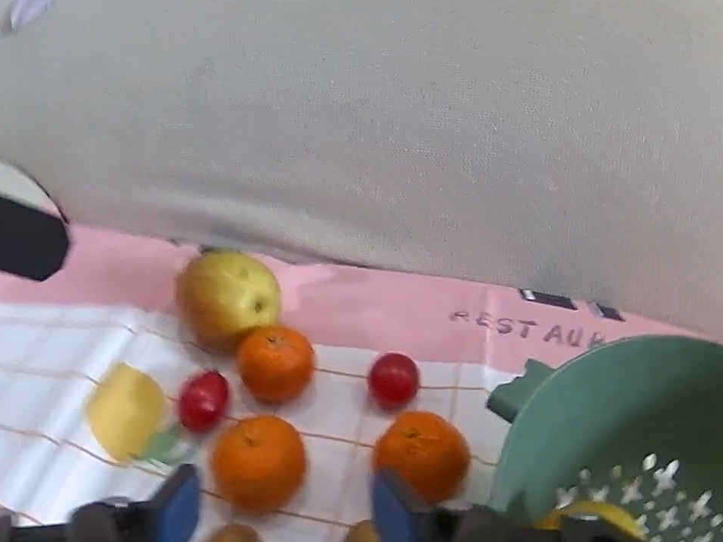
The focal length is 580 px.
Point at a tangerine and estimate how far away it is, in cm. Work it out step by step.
Location: (277, 361)
Opposite edges: (239, 373), (314, 354)
Size in the image = √((314 − 239)² + (373 − 354)²) = 77 px
True size ≈ 4.3 cm
Depth = focal length × true size / size in the image = 580 × 4.3 / 77 = 32.4 cm
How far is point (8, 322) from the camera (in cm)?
40.9
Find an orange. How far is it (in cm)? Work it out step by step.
Location: (256, 464)
Opposite edges: (213, 480), (304, 449)
Size in the image = √((304 − 213)² + (480 − 449)²) = 96 px
True size ≈ 4.5 cm
Depth = focal length × true size / size in the image = 580 × 4.5 / 96 = 27.2 cm
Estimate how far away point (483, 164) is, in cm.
39.7
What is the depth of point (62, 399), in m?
0.33
